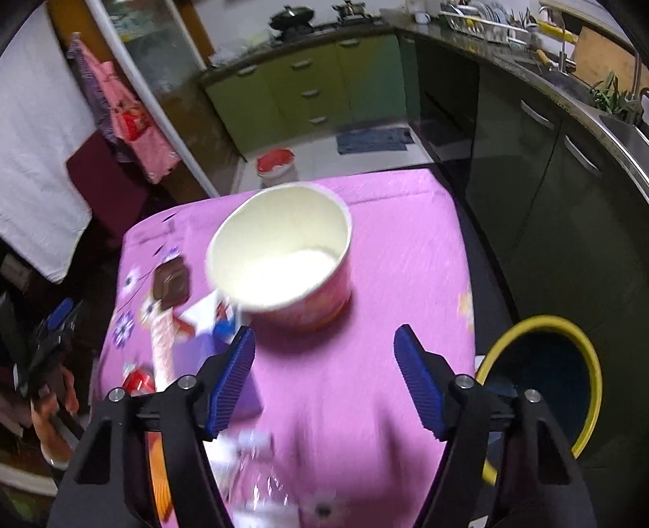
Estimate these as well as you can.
how far is it the paper cup at (281, 260) to the pink tablecloth at (386, 260)
Reply in plain English. Estimated: 11.3 cm.
how far is it the point at (377, 260) to the point at (137, 400)
Reply in plain English. Estimated: 25.2 cm.
how far is it the point at (413, 419) to the point at (530, 247)
Reply in plain English. Estimated: 77.7 cm.
how far is it the point at (459, 349) to the point at (526, 280)
Reply in plain English. Estimated: 76.5 cm.
Where along the depth axis is the pink tablecloth at (386, 260), counting from the camera? Reply in plain English. I'd estimate 27.5 cm.
